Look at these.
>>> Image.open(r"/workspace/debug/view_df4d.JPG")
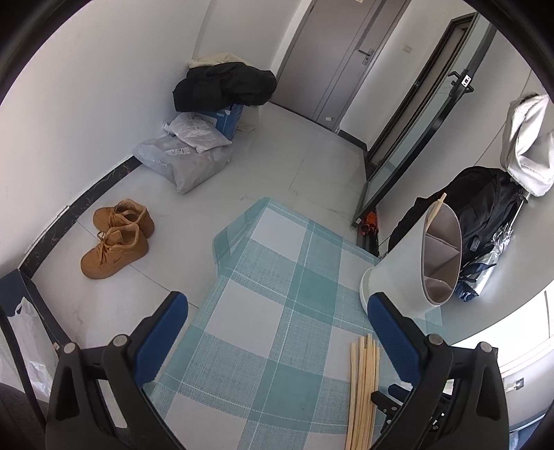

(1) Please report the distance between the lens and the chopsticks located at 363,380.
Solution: About 8 inches.
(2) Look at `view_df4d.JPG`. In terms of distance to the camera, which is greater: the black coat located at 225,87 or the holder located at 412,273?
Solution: The black coat.
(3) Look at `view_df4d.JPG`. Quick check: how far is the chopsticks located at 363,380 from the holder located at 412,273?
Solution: About 6 inches.
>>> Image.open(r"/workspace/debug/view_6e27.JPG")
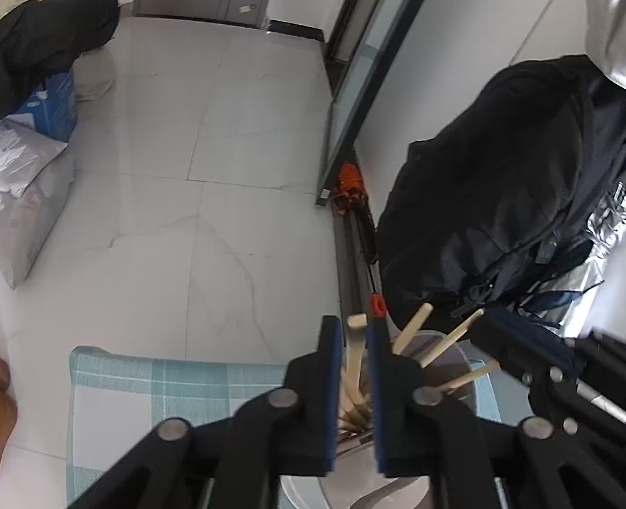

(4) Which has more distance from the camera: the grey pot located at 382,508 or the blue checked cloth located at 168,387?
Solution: The blue checked cloth.
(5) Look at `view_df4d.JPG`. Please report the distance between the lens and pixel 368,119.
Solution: About 75 inches.
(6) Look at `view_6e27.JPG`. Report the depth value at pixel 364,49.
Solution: About 45 inches.
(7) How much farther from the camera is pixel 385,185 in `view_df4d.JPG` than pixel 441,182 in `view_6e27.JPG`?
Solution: 16 inches.
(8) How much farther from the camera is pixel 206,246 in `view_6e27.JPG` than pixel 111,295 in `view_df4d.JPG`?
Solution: 15 inches.
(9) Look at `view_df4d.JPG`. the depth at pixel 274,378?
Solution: About 8 inches.
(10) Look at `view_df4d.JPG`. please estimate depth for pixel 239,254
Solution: About 11 inches.
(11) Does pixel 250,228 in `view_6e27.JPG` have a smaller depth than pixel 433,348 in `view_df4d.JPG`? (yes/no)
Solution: No.
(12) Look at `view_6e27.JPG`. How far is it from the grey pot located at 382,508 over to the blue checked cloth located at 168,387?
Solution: About 8 inches.
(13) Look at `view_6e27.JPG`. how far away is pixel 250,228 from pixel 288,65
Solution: About 43 inches.
